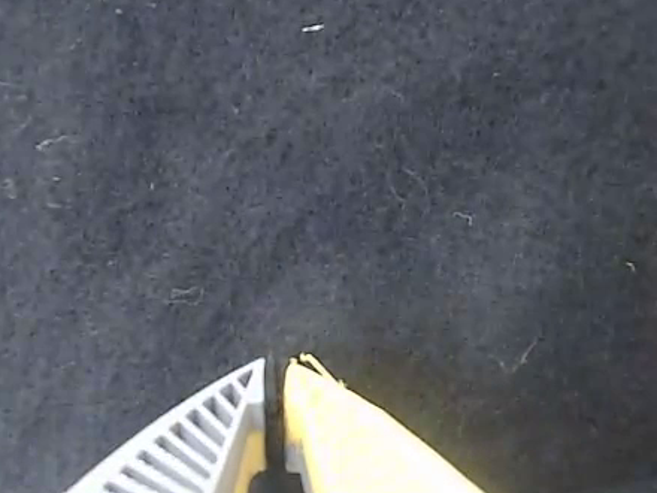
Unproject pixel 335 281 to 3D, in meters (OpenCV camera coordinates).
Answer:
(0.001, 0.007, 0.142)

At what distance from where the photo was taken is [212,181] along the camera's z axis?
146mm

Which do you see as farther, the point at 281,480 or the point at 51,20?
the point at 51,20

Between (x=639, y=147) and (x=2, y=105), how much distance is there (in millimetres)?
137

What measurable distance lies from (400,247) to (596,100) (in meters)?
0.052

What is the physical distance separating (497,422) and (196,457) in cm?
6.6

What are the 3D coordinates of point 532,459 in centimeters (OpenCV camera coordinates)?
(4.1, 4.2, 13.6)

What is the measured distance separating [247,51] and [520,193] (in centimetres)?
6.6

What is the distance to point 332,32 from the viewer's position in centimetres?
15.0

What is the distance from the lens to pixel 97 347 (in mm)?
141

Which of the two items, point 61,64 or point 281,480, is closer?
point 281,480

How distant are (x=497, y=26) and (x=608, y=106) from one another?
0.095 ft

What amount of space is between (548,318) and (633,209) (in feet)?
0.094

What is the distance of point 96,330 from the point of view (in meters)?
0.141

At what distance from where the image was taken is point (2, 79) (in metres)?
0.150

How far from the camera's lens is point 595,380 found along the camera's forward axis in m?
0.138

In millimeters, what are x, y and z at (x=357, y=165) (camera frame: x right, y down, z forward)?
(6, -17, 145)

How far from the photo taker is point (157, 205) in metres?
0.145

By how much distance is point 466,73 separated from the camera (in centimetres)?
14.8

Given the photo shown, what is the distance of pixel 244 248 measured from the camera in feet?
0.470
